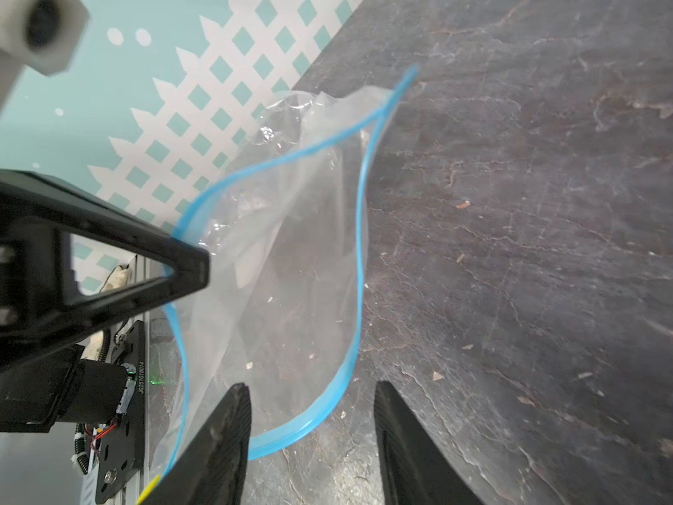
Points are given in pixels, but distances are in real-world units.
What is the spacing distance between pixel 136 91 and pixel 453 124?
48.8cm

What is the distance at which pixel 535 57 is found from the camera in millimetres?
231

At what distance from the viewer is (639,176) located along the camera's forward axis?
164 mm

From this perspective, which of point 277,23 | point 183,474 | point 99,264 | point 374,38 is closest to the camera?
point 183,474

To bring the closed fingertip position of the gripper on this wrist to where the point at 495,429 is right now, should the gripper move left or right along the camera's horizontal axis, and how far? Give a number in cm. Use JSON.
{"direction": "right", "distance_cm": 8.9}

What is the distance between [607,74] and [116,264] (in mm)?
739

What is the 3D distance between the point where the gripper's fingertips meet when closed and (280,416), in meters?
0.149

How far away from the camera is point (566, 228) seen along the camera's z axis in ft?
0.566

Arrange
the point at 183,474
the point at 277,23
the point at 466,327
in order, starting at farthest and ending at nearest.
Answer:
the point at 277,23
the point at 466,327
the point at 183,474

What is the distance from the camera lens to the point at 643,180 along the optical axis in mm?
163

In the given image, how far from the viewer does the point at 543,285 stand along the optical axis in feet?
0.549

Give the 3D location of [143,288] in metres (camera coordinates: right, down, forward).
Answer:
(-0.082, 0.014, 0.114)

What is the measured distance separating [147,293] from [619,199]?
0.791ft

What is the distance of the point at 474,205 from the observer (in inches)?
8.17

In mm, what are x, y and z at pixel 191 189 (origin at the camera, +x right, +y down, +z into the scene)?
(-299, -122, 552)

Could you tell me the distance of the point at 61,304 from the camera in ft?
0.354

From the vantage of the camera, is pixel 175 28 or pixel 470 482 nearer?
pixel 470 482

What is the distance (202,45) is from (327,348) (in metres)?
0.502

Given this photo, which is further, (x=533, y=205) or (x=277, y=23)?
(x=277, y=23)

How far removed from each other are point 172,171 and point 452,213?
1.701 ft

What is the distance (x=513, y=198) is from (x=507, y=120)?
67mm

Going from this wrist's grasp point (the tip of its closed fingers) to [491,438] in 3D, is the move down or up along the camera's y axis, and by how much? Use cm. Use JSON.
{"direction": "down", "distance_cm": 4.0}

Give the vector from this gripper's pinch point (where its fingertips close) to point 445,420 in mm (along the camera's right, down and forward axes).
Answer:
(69, 40, 70)

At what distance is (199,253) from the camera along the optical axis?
0.121 m

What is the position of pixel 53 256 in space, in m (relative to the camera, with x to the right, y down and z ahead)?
(-0.113, 0.001, 0.103)

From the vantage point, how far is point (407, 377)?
0.606ft

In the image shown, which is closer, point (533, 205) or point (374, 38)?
point (533, 205)
